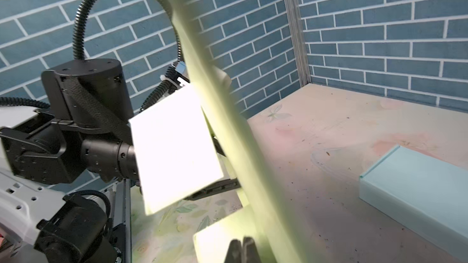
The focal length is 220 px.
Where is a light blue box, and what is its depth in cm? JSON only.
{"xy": [461, 209], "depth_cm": 26.5}
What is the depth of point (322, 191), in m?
0.406
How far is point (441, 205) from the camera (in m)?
0.277
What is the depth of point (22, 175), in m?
0.244
